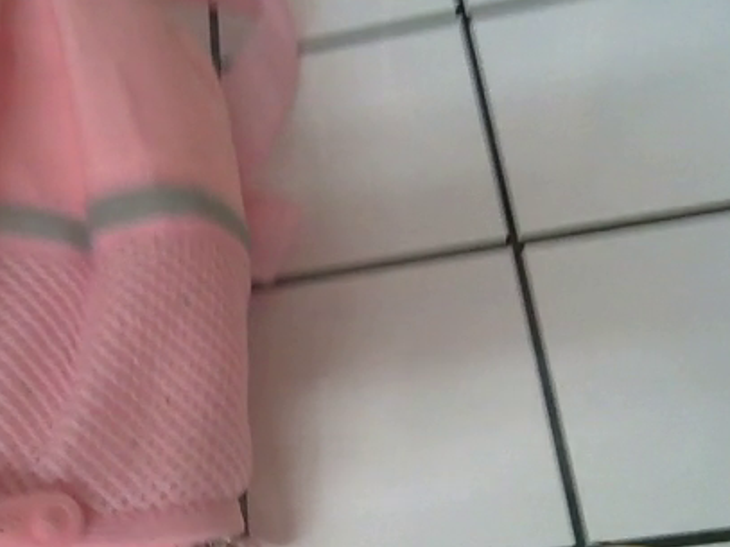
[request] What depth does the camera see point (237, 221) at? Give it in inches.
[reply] 7.7 in, roughly.
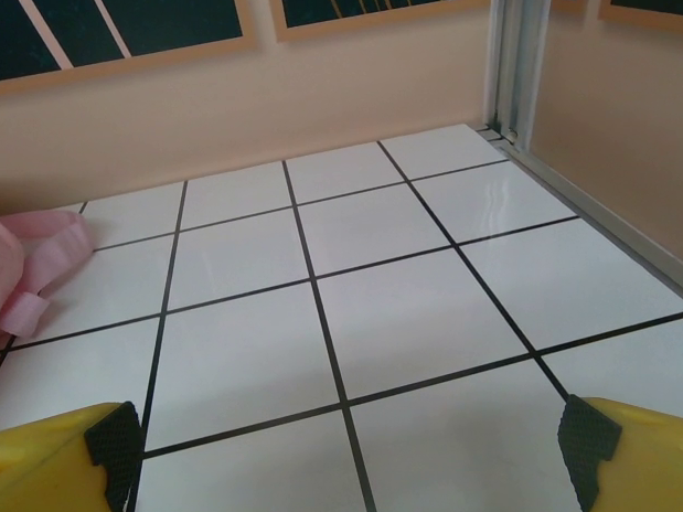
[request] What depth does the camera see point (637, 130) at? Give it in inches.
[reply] 13.1 in, roughly.
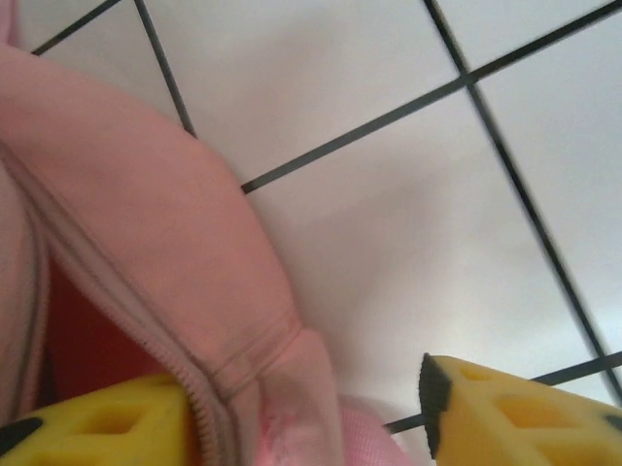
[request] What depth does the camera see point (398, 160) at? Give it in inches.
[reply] 5.3 in, roughly.
